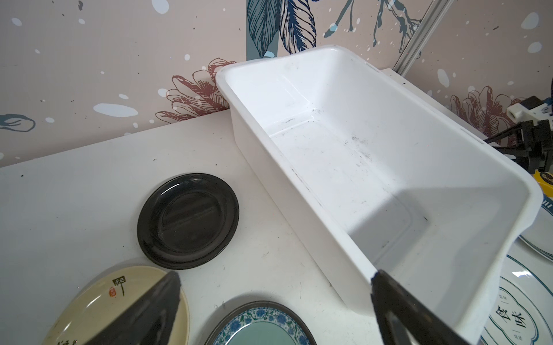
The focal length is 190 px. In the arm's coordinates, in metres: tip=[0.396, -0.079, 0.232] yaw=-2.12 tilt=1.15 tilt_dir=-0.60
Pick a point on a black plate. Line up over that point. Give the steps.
Black plate: at (188, 220)
Going straight down, the gripper lands at: (255, 315)
Gap right in the picture ≈ -0.116 m
Gap up in the picture ≈ 0.118 m
Picture right, in the arm's axes = (cos(yaw), sin(yaw)) = (cos(-2.12), sin(-2.12)) = (-0.522, -0.853)
Picture up, in the arm's axes = (-sin(yaw), cos(yaw)) = (0.853, -0.522)
Move = gap right · picture right + gap up · picture up = -0.116 · (-0.522, -0.853) + 0.118 · (0.853, -0.522) = (0.161, 0.037) m
Target = tip + move = (0.396, -0.079) + (0.161, 0.037) = (0.557, -0.042) m
Length of the move = √(0.161² + 0.037²) = 0.165 m
Lined up before moving (within 0.02 m)? 0.165 ≥ 0.02, so no
